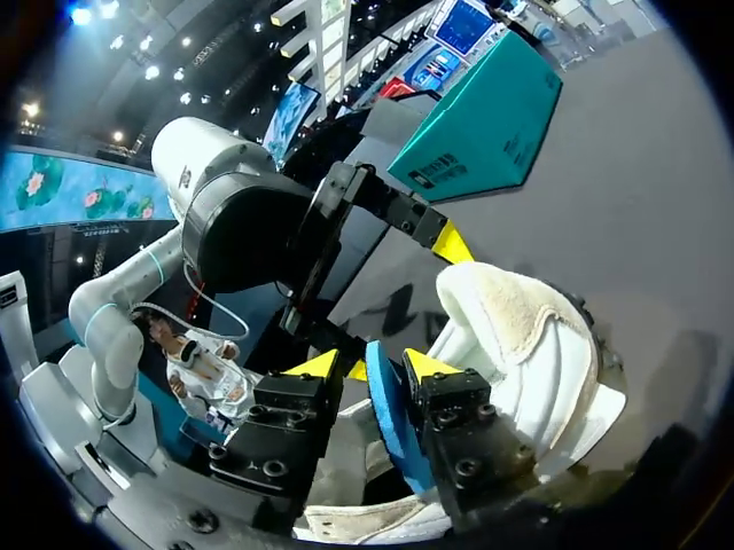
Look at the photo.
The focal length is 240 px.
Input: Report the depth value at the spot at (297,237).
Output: 15.6cm.
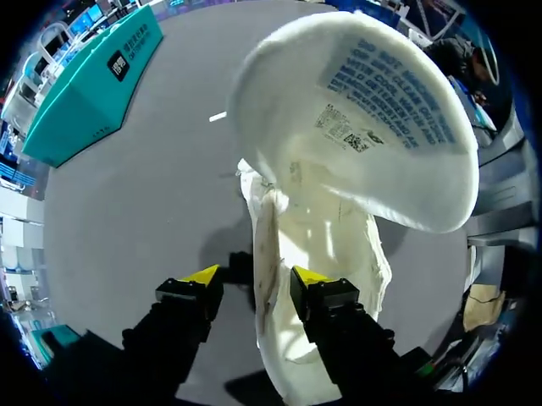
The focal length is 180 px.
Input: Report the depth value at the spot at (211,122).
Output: 20.4cm.
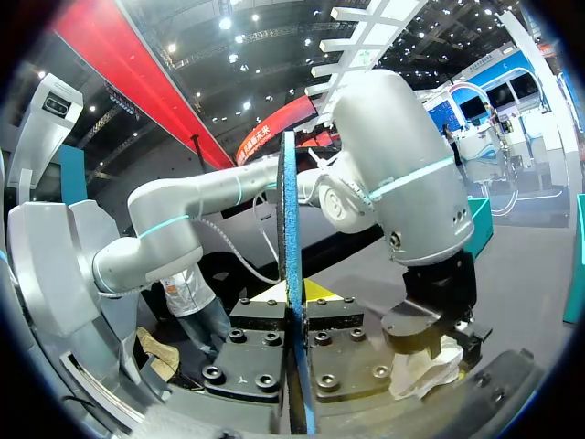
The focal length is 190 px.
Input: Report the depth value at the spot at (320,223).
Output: 267.0cm.
